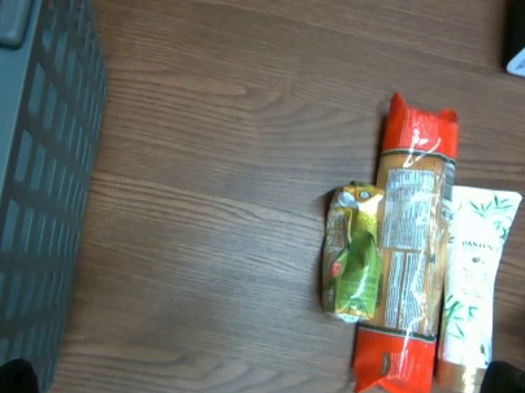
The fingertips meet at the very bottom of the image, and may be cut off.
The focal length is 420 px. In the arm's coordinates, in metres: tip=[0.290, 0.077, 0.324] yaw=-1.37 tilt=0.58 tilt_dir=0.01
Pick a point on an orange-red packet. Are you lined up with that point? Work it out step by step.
Orange-red packet: pixel (396, 337)
Spot straight below the gripper: (210, 304)
Error right in the picture ≈ 0.176 m
Error up in the picture ≈ -0.029 m
Picture right, in the arm's axes = (cos(yaw), sin(yaw)) = (cos(-1.37), sin(-1.37)) = (0.199, -0.980)
Picture up, in the arm's axes = (-sin(yaw), cos(yaw)) = (0.980, 0.199)
Move = error right * picture right + error up * picture up = 0.176 * (0.199, -0.980) + (-0.029) * (0.980, 0.199) = (0.007, -0.178) m
Target = tip + move = (0.290, 0.077) + (0.007, -0.178) = (0.297, -0.101) m
Distance to move = sqrt(0.007^2 + (-0.178)^2) = 0.178 m
Lined up (within 0.02 m)? 0.178 >= 0.02, so no
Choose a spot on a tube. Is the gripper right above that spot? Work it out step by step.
Tube: pixel (482, 206)
Spot straight below the gripper: (210, 304)
Error right in the picture ≈ 0.281 m
Error up in the picture ≈ 0.104 m
Picture right, in the arm's axes = (cos(yaw), sin(yaw)) = (cos(-1.37), sin(-1.37)) = (0.199, -0.980)
Picture up, in the arm's axes = (-sin(yaw), cos(yaw)) = (0.980, 0.199)
Move = error right * picture right + error up * picture up = 0.281 * (0.199, -0.980) + 0.104 * (0.980, 0.199) = (0.158, -0.255) m
Target = tip + move = (0.290, 0.077) + (0.158, -0.255) = (0.448, -0.178) m
Distance to move = sqrt(0.158^2 + (-0.255)^2) = 0.300 m
Lined up (within 0.02 m)? 0.300 >= 0.02, so no
